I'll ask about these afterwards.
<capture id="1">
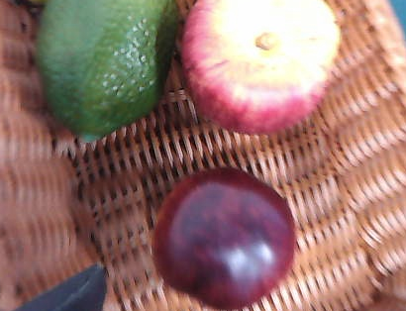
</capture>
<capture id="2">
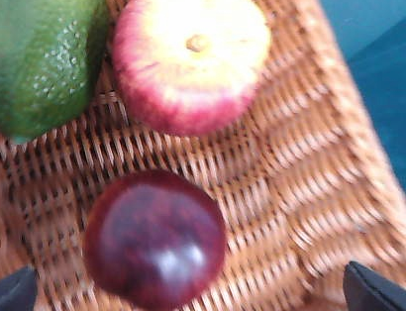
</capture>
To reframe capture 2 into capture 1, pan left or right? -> Left.
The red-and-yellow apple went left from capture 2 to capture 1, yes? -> No.
